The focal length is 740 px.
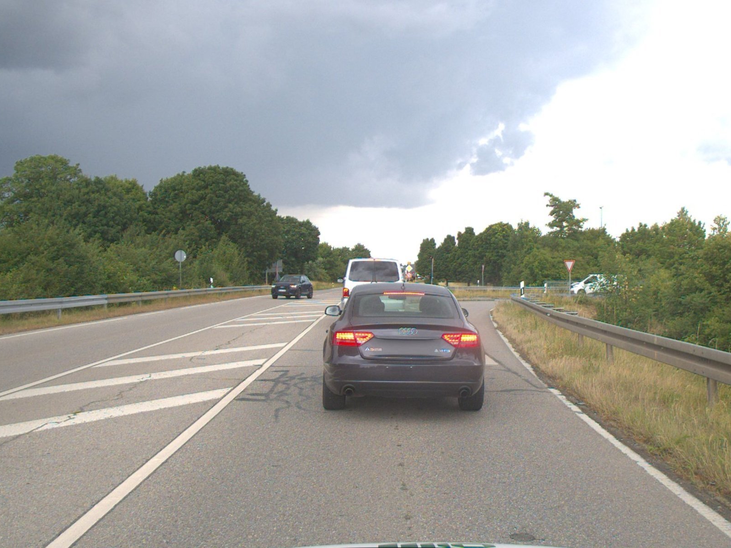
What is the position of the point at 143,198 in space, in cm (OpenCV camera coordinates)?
(-2303, -751, 7781)

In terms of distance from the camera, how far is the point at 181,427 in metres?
7.42

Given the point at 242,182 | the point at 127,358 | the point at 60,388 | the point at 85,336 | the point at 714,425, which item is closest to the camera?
the point at 714,425

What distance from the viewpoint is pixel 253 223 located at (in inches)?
2842

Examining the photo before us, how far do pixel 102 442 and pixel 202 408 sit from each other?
1769 mm

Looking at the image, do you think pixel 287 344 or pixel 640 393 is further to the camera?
pixel 287 344

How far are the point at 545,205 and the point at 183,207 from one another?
37805mm

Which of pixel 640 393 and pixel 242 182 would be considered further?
pixel 242 182

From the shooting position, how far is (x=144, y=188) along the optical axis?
8017 centimetres

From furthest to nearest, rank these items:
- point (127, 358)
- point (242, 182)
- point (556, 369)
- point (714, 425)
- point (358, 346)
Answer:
point (242, 182) > point (127, 358) > point (556, 369) > point (358, 346) > point (714, 425)

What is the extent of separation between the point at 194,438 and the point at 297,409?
1686 mm

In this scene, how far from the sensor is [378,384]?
24.7 feet

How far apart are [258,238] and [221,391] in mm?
63292

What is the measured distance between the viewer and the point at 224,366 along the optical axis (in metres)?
12.2

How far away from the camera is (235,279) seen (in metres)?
60.2

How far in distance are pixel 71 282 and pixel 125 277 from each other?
4870mm

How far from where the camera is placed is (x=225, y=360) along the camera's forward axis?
13.1 metres

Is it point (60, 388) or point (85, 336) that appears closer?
point (60, 388)

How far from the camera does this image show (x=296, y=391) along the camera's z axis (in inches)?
387

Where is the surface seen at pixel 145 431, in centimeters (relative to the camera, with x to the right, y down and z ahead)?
(-212, 145, 722)

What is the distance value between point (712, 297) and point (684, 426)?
25517 millimetres

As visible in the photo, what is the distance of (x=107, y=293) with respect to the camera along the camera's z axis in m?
30.2

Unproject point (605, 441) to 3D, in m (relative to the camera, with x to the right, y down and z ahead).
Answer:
(2.19, 1.46, 6.66)
